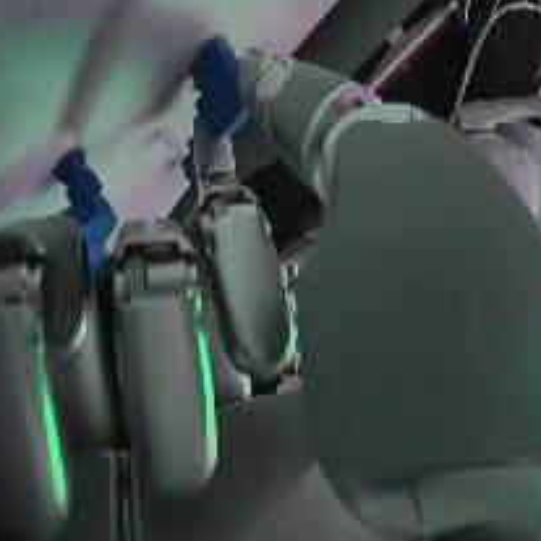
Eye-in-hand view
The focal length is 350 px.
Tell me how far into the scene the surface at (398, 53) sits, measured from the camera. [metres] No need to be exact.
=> around 1.27 metres
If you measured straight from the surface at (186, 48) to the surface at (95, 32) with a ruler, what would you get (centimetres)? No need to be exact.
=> around 4 centimetres
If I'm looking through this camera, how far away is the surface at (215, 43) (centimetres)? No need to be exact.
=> around 12 centimetres
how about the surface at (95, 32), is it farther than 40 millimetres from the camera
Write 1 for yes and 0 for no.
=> 1
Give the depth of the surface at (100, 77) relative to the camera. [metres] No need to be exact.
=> around 0.09 metres
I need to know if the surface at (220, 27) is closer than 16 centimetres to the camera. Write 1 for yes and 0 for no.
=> 1
